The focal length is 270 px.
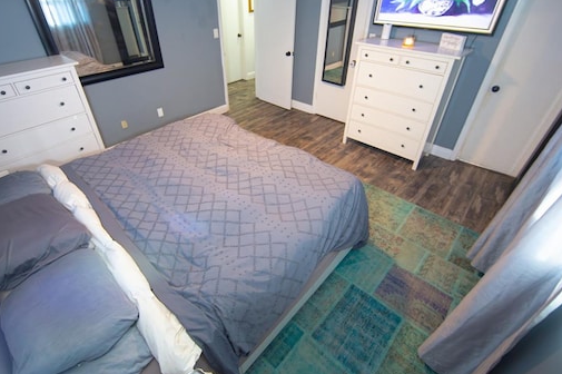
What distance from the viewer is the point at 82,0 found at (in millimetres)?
2403

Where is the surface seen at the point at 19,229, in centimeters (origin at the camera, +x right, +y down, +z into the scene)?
(-122, 20, 118)

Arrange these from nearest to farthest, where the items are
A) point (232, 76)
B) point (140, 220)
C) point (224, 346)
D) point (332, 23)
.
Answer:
point (224, 346), point (140, 220), point (332, 23), point (232, 76)

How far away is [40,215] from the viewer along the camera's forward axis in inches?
50.4

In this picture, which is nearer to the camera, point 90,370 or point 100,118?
point 90,370

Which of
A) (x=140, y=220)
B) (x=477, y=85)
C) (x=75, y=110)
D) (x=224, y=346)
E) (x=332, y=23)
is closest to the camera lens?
(x=224, y=346)

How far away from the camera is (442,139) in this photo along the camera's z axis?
10.7 ft

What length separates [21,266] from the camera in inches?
43.8

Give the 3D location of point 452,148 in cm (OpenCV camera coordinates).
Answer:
(197, -46, 323)

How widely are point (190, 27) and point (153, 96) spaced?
1013 mm

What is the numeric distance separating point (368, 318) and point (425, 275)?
590 mm

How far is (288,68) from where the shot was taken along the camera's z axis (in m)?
4.05

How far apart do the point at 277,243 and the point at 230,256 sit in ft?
0.83

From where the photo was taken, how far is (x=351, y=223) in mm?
1861

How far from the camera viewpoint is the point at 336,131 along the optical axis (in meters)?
3.79

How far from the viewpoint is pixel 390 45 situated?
2776 millimetres

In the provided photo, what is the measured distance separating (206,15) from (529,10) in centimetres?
335

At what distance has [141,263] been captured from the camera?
4.39 feet

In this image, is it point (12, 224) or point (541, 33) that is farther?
point (541, 33)

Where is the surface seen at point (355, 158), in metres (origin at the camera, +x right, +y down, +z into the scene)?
(0.88, -0.35, 3.27)

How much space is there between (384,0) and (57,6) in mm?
3294

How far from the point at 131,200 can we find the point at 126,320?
83 cm
